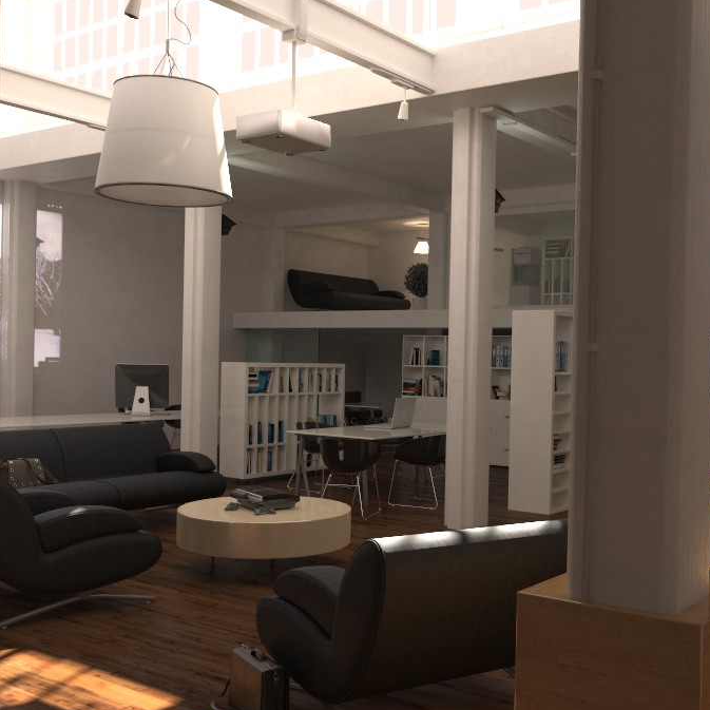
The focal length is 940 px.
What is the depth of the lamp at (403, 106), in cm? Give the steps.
Opposite edges: (403, 87), (403, 120)
True span ≈ 35.6 cm
Span in pixels = 120 − 87 = 33 px
Distance from the camera = focal length × true span ÷ span in pixels = 940 × 35.6 ÷ 33 = 1014.1 cm
